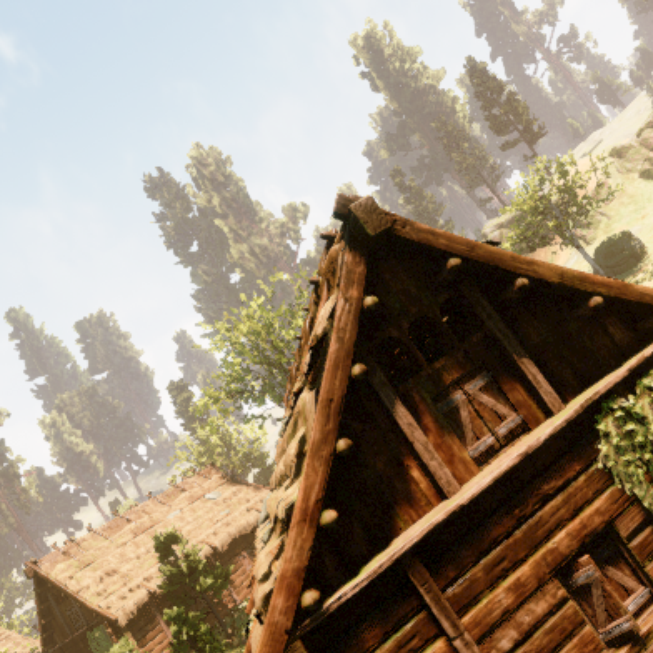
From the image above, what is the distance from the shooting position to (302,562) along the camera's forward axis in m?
6.23

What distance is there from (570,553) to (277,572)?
3.87 metres

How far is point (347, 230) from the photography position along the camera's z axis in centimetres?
773

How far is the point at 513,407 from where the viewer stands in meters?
7.76

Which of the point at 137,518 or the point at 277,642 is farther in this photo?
the point at 137,518

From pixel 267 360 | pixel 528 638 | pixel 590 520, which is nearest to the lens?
pixel 528 638

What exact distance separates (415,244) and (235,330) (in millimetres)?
29293

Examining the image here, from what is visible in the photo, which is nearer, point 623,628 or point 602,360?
point 623,628

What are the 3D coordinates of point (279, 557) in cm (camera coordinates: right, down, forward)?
(-62, 314, 717)

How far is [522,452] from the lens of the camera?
276 inches

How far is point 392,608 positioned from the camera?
6374mm

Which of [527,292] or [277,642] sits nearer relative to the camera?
[277,642]

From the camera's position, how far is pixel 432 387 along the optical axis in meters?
7.67

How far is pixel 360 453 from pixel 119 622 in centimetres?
2312

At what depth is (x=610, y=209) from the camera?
47.7 meters

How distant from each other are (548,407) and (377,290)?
10.1 ft

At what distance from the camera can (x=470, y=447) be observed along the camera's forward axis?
7.49 meters

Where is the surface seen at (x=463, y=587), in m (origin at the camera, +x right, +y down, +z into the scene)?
(1.77, 3.33, 6.54)

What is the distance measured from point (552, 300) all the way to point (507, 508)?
3.42 m

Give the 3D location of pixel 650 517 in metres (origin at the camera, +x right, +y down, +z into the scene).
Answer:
(4.58, 2.70, 7.10)

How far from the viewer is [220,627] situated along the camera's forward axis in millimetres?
27050

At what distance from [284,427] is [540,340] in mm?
7780

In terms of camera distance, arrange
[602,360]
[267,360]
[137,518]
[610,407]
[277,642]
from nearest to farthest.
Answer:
[277,642] < [610,407] < [602,360] < [137,518] < [267,360]
